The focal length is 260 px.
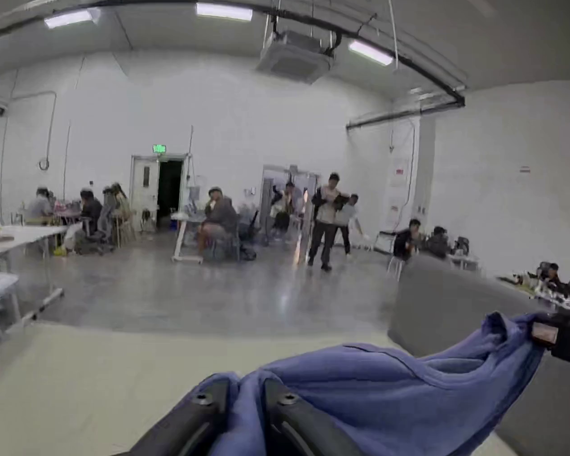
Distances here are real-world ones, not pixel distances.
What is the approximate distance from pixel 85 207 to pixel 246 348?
13.305ft

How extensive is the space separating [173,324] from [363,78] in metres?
8.029

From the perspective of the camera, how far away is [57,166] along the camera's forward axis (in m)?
4.880

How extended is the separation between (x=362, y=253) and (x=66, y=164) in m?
8.792

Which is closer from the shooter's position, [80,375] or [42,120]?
[80,375]

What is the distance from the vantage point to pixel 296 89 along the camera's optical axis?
6.844 meters

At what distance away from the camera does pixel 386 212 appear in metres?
8.022

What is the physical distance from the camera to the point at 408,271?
127.3 cm

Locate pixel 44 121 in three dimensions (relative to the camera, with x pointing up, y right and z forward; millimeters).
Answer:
(3369, -6301, 4542)

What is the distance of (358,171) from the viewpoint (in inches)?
305.65

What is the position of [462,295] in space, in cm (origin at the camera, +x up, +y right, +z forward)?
(-25.0, 77.7, 92.2)

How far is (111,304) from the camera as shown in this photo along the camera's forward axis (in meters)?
2.010

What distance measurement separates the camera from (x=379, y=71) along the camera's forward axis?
6158 mm

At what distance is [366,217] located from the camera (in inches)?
316.79

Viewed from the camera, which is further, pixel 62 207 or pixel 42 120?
pixel 42 120

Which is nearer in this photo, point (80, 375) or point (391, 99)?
point (80, 375)

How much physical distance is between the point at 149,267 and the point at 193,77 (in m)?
5.372

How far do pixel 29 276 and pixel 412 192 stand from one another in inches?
345.07

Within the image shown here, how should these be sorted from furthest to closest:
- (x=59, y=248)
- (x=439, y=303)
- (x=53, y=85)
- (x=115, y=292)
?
(x=53, y=85) → (x=59, y=248) → (x=115, y=292) → (x=439, y=303)

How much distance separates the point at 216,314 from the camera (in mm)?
2313

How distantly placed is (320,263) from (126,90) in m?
6.564

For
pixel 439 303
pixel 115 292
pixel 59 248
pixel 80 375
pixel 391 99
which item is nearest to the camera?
pixel 80 375

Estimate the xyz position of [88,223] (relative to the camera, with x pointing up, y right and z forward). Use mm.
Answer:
(207, -3194, 3374)
